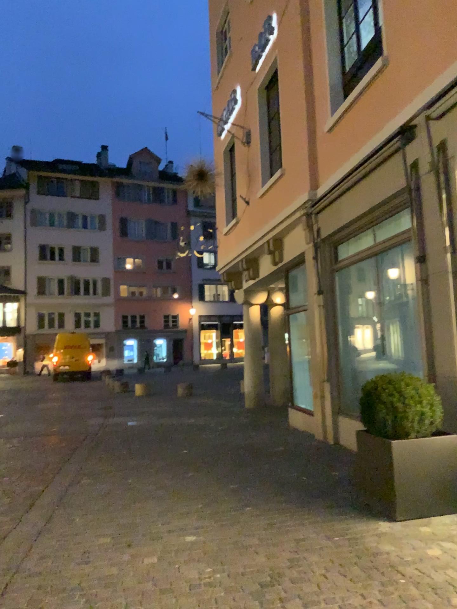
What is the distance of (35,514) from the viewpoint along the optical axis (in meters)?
4.35

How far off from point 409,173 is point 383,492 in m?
2.80

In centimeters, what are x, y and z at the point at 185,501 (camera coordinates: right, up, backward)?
(-37, -181, -449)

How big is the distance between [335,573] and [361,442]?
4.68 feet

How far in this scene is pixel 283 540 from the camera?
3467mm

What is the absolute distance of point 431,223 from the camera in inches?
178

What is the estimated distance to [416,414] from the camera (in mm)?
3943

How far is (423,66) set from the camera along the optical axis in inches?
175

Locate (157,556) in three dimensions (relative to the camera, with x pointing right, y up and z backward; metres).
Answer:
(-0.46, -1.69, -3.31)

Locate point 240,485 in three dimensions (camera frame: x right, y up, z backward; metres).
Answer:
(0.13, -1.82, -4.93)

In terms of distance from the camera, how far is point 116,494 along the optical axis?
4.82 m

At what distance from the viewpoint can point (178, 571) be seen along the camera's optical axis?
10.0 feet

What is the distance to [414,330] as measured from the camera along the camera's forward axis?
4.78 meters

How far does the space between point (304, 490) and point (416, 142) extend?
3302mm

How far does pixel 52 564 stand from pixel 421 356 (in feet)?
11.3

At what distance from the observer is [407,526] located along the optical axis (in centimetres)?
358
